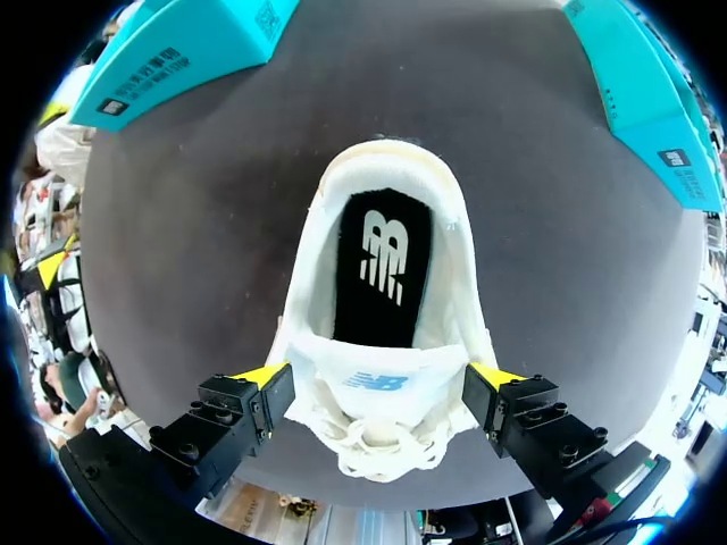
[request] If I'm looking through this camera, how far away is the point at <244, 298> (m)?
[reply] Roughly 0.203m from the viewpoint.
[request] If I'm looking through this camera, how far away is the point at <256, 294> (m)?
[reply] Roughly 0.201m from the viewpoint.
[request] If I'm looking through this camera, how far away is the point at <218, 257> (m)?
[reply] Roughly 0.195m from the viewpoint.
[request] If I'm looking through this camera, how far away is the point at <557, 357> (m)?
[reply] Roughly 0.208m from the viewpoint.
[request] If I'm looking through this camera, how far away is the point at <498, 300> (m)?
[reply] Roughly 0.196m from the viewpoint.
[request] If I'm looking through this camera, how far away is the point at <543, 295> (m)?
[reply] Roughly 0.194m from the viewpoint.
